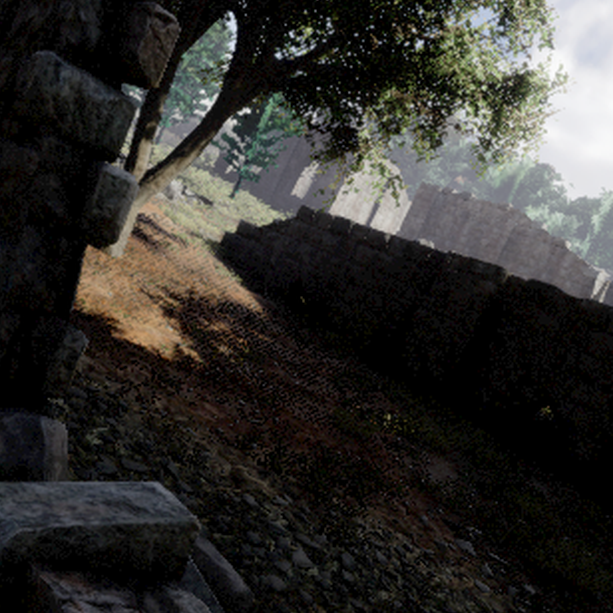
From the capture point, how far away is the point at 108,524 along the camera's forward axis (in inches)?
83.3

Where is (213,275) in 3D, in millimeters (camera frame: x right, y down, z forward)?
(-2077, -625, 13941)

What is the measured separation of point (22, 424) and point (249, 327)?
364 inches

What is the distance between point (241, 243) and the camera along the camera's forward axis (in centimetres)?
1814

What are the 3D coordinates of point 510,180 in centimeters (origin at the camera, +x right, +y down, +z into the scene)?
(2248, -1375, 7527)

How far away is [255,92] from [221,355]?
16.3 feet

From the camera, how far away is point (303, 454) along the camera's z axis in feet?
24.1

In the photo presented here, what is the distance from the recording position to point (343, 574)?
205 inches

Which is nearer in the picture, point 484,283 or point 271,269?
point 484,283

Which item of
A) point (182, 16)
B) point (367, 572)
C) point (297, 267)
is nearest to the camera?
point (367, 572)

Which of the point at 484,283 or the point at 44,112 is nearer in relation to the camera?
the point at 44,112

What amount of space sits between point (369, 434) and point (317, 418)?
2.47 ft

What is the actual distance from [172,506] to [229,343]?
7.68 m

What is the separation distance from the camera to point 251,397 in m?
8.39

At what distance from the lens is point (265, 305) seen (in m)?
14.6

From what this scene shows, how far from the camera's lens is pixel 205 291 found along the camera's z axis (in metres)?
12.0

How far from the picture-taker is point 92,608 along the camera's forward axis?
5.81 feet

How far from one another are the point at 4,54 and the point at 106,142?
0.81 metres

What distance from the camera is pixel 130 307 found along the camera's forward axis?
356 inches

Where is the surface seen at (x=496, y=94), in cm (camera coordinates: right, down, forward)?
(342, -382, 1245)

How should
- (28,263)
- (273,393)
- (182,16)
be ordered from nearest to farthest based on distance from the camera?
1. (28,263)
2. (273,393)
3. (182,16)

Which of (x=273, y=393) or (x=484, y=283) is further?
(x=484, y=283)

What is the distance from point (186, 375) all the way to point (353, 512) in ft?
8.95
